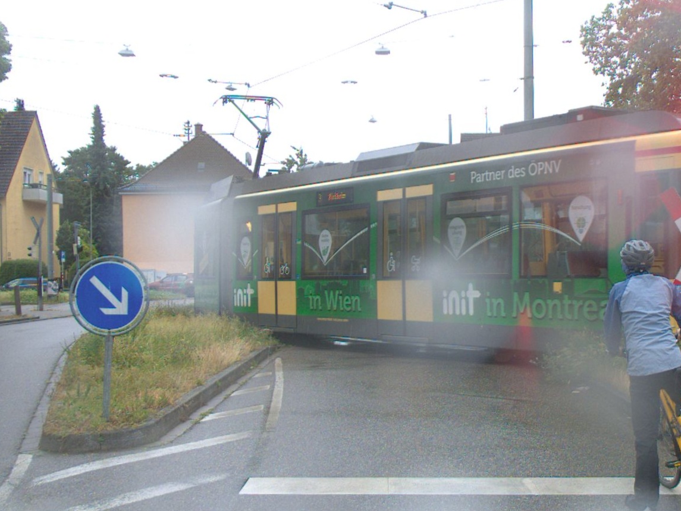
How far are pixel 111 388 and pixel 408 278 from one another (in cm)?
626

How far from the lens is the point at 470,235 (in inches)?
626

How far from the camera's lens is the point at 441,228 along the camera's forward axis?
588 inches

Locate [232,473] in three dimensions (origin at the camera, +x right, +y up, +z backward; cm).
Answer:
(-96, -187, -875)

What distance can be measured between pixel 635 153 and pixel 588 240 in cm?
261

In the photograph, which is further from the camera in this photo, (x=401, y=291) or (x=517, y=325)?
(x=401, y=291)

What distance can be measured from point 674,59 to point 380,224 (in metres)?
20.5

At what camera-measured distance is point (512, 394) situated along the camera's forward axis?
36.0 ft

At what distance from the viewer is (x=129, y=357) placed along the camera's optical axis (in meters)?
12.8

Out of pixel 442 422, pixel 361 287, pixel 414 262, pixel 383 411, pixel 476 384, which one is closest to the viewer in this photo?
pixel 442 422

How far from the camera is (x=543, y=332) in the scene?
43.1 feet

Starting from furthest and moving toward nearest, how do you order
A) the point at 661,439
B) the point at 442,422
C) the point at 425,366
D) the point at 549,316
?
1. the point at 425,366
2. the point at 549,316
3. the point at 442,422
4. the point at 661,439

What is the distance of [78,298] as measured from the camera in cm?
880

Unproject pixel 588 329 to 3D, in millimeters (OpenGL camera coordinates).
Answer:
(3186, -906, -12123)

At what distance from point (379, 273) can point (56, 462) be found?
8725mm

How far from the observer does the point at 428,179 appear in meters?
15.4

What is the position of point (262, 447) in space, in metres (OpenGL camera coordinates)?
(-0.66, -1.58, -8.37)

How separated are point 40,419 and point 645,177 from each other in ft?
24.6

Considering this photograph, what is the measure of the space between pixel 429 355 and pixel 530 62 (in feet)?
41.8

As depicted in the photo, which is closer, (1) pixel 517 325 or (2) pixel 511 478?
(2) pixel 511 478

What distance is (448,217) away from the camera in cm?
1493

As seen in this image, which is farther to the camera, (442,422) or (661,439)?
(442,422)

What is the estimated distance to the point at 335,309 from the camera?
17.6 m
